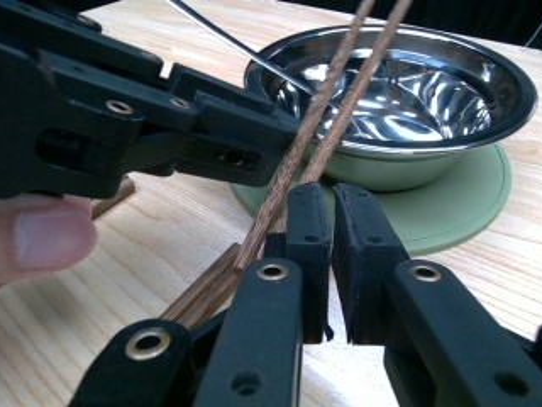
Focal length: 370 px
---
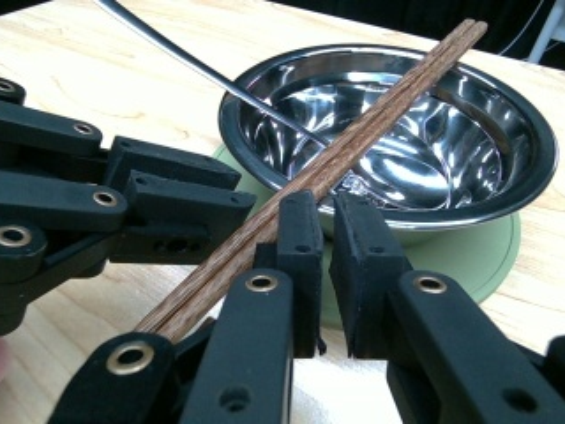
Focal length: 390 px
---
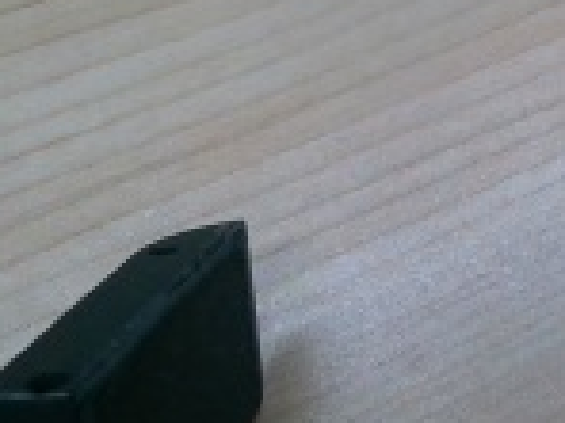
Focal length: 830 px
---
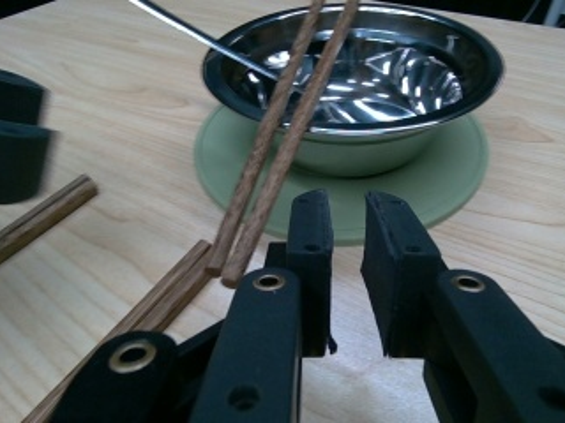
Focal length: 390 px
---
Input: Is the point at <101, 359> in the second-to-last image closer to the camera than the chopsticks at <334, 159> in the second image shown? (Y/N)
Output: Y
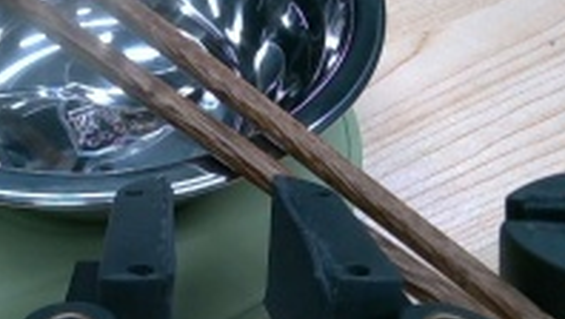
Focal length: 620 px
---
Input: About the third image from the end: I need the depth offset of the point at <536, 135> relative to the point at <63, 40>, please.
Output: -1.0 inches
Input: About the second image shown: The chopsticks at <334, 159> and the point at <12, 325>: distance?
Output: 3.5 inches
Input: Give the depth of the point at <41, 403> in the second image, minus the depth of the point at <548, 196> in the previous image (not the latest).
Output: -1.6 inches
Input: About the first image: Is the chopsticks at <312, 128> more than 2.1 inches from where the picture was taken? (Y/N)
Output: Y
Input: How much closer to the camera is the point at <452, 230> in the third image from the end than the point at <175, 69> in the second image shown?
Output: 7.5 inches
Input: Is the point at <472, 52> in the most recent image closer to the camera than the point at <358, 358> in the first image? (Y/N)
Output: N
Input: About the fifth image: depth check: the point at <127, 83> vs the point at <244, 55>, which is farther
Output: the point at <244, 55>
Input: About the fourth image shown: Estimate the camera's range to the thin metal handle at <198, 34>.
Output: 7.4 inches
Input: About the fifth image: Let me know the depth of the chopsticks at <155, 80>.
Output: 4.3 inches
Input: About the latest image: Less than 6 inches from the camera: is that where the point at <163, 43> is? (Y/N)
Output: Y
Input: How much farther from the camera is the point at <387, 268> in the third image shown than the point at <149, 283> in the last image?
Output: 1.9 inches
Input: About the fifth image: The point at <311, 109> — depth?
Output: 5.0 inches
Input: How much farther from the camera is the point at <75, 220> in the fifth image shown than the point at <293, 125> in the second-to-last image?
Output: 1.1 inches
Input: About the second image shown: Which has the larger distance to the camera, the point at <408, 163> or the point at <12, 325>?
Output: the point at <408, 163>
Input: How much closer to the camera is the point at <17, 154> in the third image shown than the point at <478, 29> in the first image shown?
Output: 61.4 inches
